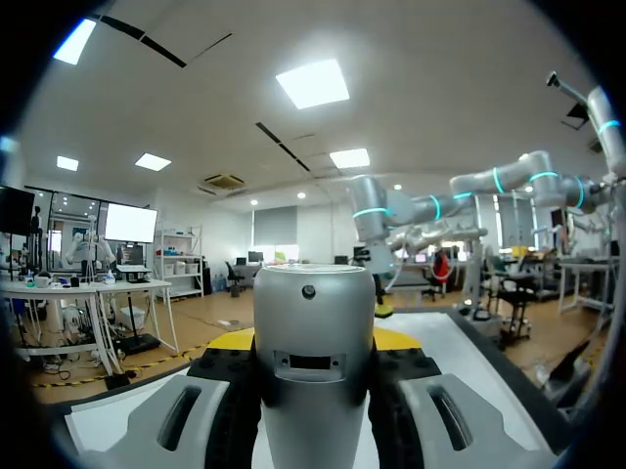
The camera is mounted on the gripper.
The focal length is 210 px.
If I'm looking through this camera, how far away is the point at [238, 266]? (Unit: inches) 231.4 inches from the camera.
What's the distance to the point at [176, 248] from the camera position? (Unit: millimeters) The camera is 4193 millimeters from the point at [176, 248].
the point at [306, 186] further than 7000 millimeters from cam No
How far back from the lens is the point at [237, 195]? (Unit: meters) Estimated at 4.860 meters.
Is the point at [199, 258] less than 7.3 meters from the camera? Yes
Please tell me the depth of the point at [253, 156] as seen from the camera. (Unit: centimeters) About 314.3 centimeters from the camera.
